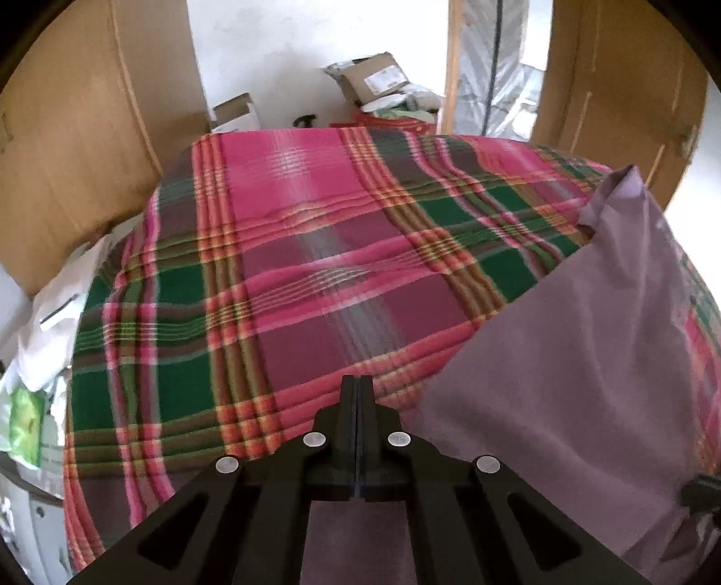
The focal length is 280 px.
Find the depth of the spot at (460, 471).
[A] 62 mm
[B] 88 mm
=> [A]
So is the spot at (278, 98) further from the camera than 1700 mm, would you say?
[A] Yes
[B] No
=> [B]
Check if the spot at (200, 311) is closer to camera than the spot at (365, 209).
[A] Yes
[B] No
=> [A]
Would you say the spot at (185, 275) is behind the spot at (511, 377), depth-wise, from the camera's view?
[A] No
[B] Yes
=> [B]
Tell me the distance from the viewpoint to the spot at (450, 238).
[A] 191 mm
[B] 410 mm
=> [A]
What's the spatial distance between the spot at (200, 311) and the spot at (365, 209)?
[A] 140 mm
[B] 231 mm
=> [A]
